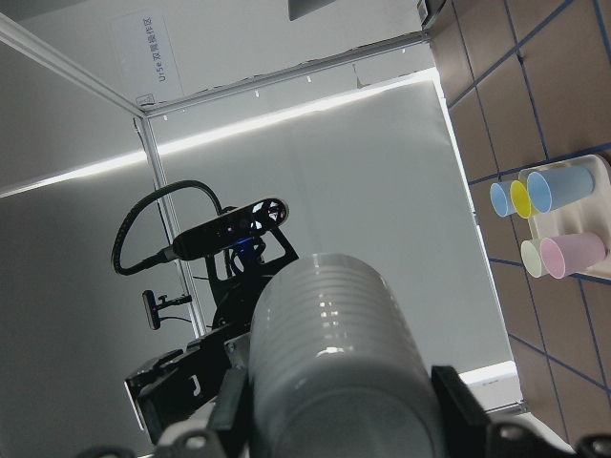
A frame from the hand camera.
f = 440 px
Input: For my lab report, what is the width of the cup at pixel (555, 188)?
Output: My estimate is 66 mm.
